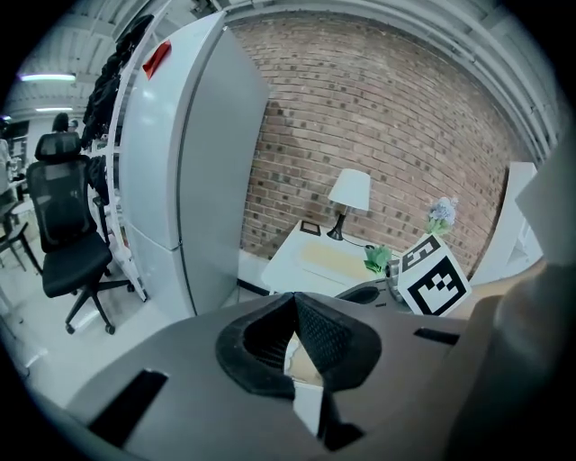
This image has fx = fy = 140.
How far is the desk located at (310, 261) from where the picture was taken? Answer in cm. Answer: Depth: 39 cm.
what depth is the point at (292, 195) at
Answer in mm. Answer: It's roughly 850 mm from the lens.
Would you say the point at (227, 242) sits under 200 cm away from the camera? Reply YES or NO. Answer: YES
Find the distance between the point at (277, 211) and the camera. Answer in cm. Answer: It's about 90 cm away.
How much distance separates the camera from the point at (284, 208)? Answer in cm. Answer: Around 89 cm.
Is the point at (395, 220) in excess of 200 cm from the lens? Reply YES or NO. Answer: NO
